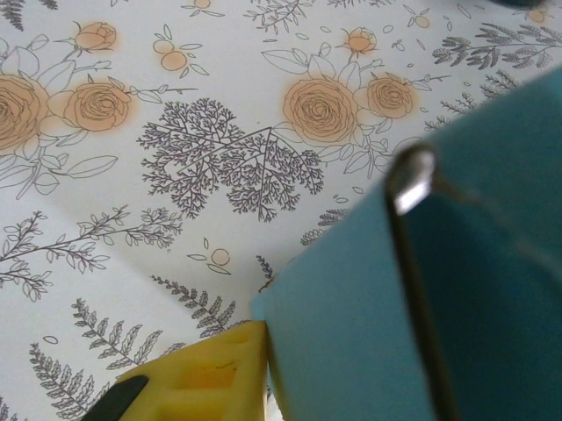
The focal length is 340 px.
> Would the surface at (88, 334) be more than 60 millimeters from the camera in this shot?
Yes.
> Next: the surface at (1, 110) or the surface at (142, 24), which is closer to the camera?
The surface at (1, 110).
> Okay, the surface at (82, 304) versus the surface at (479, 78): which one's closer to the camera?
The surface at (82, 304).
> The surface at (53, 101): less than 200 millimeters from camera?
Yes.
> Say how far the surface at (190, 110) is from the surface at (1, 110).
80 millimeters.
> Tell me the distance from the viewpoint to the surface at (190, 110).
163 millimeters.
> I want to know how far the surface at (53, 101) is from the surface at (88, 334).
104 millimeters.
